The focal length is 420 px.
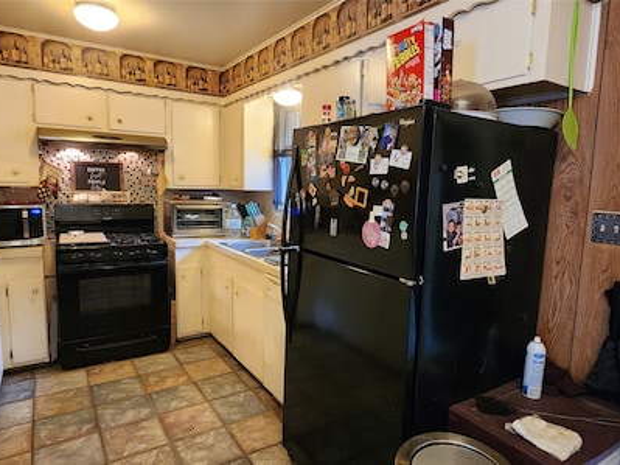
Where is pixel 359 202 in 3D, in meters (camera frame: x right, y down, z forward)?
(0.18, -0.11, 1.51)

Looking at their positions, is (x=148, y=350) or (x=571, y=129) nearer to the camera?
(x=571, y=129)

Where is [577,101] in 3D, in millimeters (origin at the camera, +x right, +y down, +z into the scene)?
(985, -481, 1523)

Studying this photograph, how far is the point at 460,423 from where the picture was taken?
1.38m

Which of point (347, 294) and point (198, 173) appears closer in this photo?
point (347, 294)

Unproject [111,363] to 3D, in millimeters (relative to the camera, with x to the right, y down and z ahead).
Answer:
(-1501, 989, 3264)

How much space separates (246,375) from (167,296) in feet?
3.04

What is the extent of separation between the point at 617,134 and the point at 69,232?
361 centimetres

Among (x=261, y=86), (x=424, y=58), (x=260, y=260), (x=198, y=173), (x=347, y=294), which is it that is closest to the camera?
(x=424, y=58)

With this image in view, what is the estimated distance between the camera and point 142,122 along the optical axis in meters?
3.62

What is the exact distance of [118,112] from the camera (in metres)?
3.53

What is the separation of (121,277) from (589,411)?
302cm

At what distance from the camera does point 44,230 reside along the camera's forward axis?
315 cm

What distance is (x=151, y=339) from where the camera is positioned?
11.1 feet

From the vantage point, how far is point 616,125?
1.42 metres

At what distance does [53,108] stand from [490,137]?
3259 mm

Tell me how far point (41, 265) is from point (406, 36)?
117 inches

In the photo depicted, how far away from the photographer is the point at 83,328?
316cm

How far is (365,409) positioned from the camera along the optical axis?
155 cm

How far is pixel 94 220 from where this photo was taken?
3.53m

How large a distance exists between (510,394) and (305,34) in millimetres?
2361

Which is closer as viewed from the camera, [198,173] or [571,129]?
[571,129]

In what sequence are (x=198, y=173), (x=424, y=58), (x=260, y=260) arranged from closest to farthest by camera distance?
(x=424, y=58), (x=260, y=260), (x=198, y=173)
